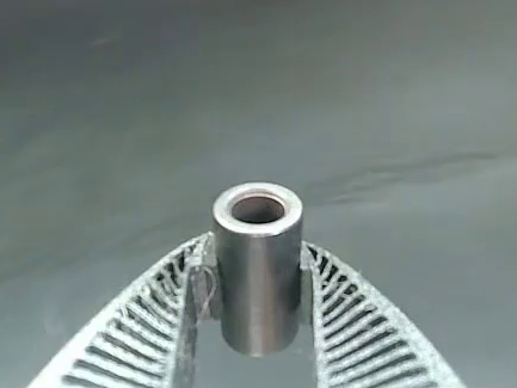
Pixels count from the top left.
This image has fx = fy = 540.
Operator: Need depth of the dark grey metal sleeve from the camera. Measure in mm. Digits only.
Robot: 118
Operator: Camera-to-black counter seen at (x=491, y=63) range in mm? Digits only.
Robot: 350
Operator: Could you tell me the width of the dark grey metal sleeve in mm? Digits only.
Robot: 19
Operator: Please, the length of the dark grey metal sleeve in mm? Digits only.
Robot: 43
